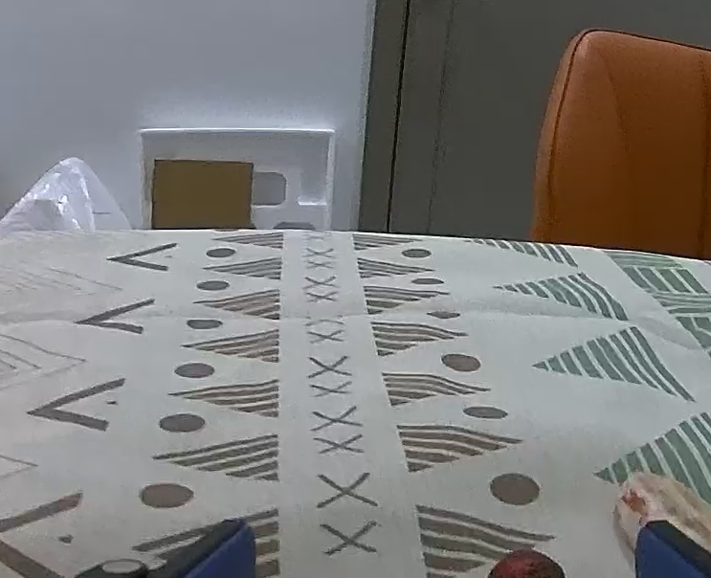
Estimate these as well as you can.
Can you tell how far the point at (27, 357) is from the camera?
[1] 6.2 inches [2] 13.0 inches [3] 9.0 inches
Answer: [2] 13.0 inches
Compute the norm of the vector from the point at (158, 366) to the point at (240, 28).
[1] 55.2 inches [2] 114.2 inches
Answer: [1] 55.2 inches
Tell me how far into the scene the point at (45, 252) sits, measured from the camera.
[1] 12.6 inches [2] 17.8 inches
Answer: [2] 17.8 inches
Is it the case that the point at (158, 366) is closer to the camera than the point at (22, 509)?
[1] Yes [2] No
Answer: [2] No
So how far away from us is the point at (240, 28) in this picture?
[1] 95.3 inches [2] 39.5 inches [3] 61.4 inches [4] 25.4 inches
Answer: [3] 61.4 inches
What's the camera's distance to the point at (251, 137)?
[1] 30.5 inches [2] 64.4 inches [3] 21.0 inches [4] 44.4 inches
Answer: [2] 64.4 inches
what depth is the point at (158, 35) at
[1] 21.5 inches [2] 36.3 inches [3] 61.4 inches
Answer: [3] 61.4 inches
